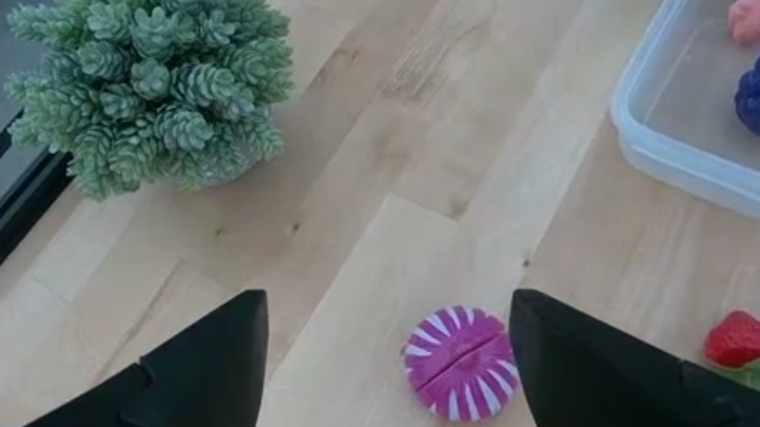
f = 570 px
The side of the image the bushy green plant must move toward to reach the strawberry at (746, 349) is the right.
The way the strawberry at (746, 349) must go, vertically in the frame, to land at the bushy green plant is up.
